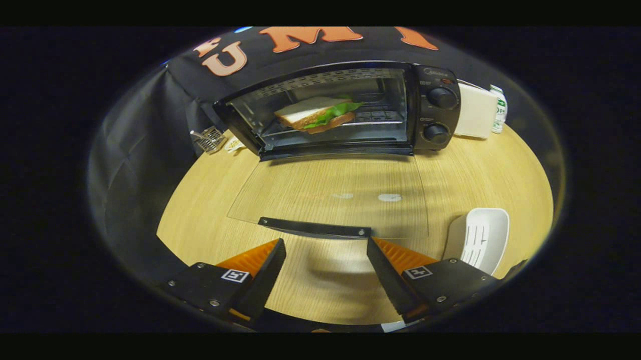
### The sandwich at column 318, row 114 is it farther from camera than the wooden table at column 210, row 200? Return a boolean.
False

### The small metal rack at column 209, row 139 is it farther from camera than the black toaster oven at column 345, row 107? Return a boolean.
True

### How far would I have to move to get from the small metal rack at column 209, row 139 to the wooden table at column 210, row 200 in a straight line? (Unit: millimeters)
374mm

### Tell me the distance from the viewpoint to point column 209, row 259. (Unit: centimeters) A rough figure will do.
23cm

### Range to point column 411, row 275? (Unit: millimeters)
70mm

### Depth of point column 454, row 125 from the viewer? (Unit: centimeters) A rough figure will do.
16cm

